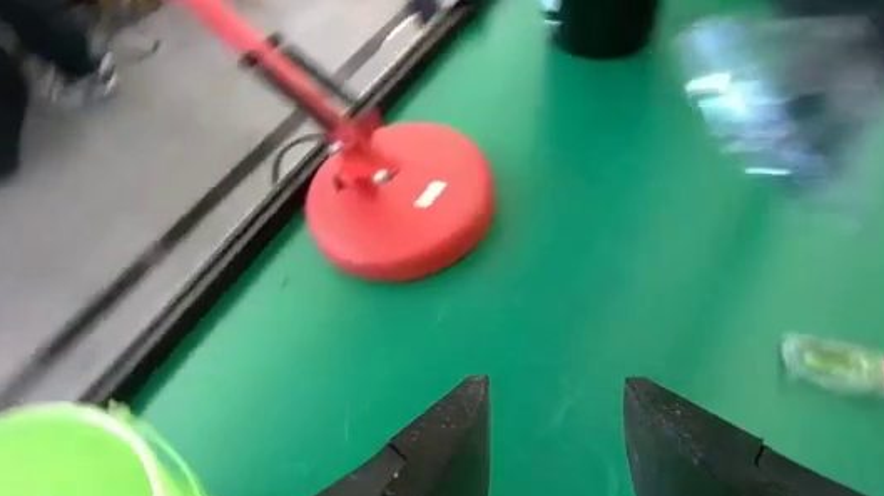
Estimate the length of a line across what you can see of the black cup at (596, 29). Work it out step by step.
Real size ≈ 8.9 cm
Opposite edges: (557, 29), (652, 29)
Size in the image = 652 - 557 = 95 px
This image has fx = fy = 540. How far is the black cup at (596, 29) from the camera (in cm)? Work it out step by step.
Distance = focal length × real size / size in the image = 540 × 8.9 / 95 = 50.6 cm
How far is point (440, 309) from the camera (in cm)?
38.8
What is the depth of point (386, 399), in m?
0.355
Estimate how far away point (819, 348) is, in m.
0.344
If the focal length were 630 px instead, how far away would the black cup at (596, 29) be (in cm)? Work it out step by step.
Distance = focal length × real size / size in the image = 630 × 8.9 / 95 = 59.0 cm
